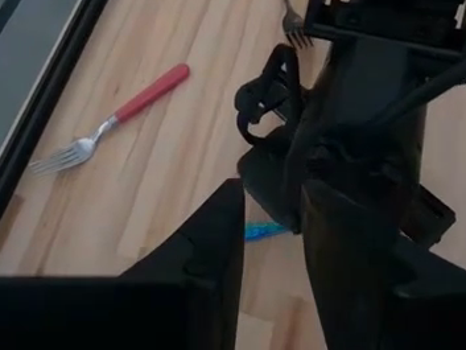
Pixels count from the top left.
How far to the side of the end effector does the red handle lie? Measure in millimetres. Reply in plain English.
Estimate: 84 millimeters to the left.
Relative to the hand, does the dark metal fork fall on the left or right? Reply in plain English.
Right, judging by the image.
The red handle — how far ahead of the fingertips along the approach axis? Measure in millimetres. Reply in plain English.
Approx. 371 millimeters.
